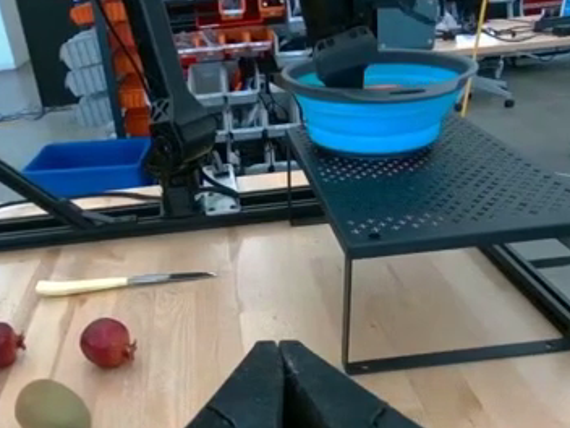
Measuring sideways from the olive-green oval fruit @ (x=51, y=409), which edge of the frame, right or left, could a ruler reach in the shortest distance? left
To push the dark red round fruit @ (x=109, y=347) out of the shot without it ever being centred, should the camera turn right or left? right
